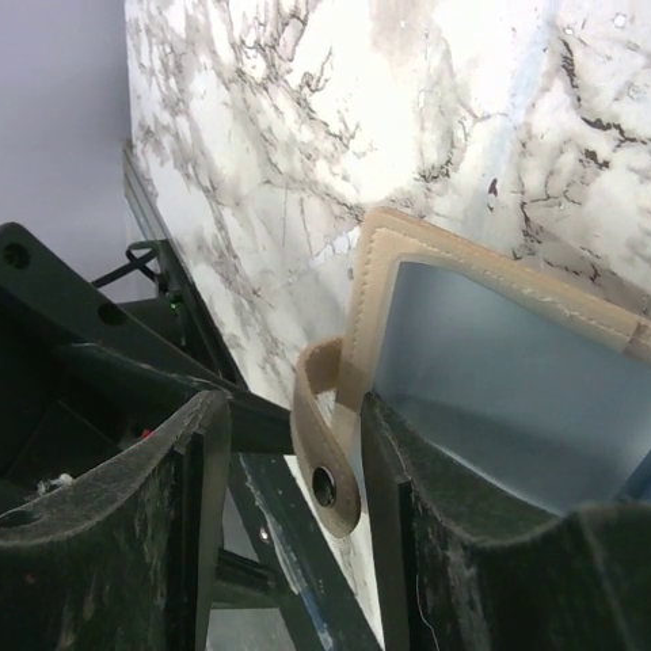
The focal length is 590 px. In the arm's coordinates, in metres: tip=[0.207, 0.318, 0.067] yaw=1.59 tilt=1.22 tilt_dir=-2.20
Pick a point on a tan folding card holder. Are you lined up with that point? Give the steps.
Tan folding card holder: at (408, 244)
Going straight down, the gripper lands at: (321, 398)
Error right in the picture ≈ 0.025 m
Error up in the picture ≈ 0.042 m
Picture right, in the arm's axes = (cos(yaw), sin(yaw)) = (cos(1.59), sin(1.59)) = (-0.019, 1.000)
Picture up, in the arm's axes = (-sin(yaw), cos(yaw)) = (-1.000, -0.019)
Move = error right × picture right + error up × picture up = 0.025 × (-0.019, 1.000) + 0.042 × (-1.000, -0.019) = (-0.042, 0.024) m
Goal = tip + move = (0.207, 0.318) + (-0.042, 0.024) = (0.165, 0.342) m
Length of the move = √((-0.042)² + 0.024²) = 0.048 m
Lined up (within 0.02 m)? 0.048 ≥ 0.02, so no
